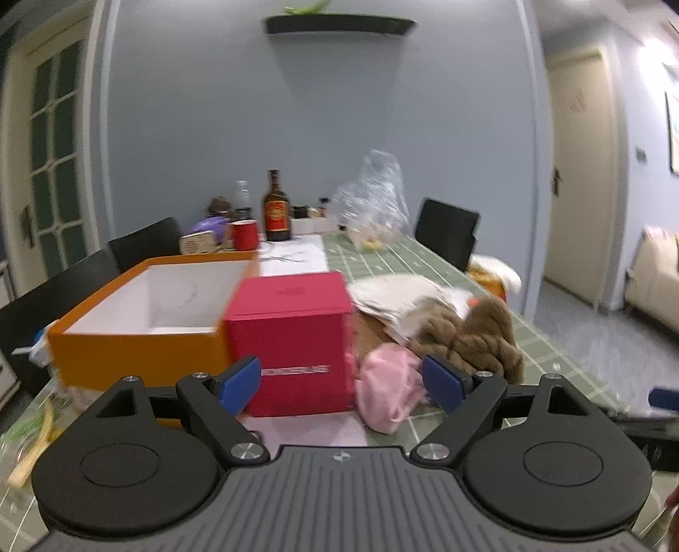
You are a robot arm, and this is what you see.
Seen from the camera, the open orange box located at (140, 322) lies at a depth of 44.7 centimeters.
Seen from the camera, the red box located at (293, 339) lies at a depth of 28.0 centimeters.
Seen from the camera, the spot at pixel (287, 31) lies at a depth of 96.2 centimeters.
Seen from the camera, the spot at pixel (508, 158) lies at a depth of 127.1 centimeters.
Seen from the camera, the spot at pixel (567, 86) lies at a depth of 182.5 centimeters.
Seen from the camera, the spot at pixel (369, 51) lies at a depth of 105.0 centimeters.
